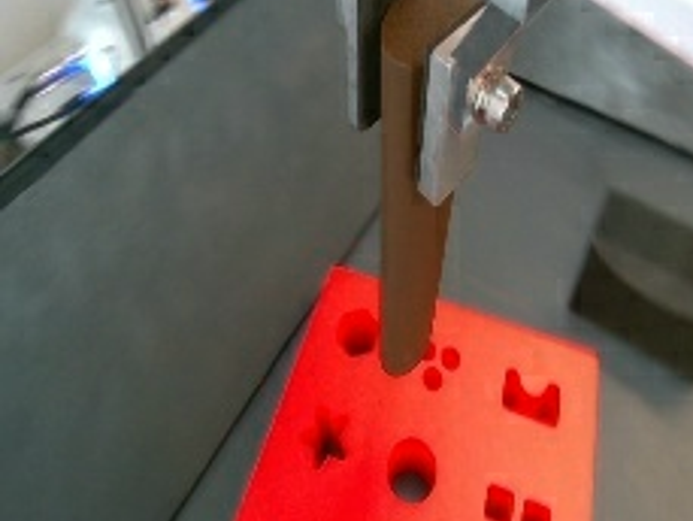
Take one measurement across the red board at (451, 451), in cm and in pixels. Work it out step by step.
Physical span ≈ 23.7 cm
Opposite edges: (266, 443), (592, 458)
Span in the image = √((592 - 266)² + (458 - 443)²) = 326 px
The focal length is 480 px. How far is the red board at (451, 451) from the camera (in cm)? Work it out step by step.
Depth = focal length × physical span / span in the image = 480 × 23.7 / 326 = 34.9 cm
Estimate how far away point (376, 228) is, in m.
0.51
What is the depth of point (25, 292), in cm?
32.4
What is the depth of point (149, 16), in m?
0.53
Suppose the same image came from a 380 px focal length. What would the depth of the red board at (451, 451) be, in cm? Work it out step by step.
Depth = focal length × physical span / span in the image = 380 × 23.7 / 326 = 27.6 cm
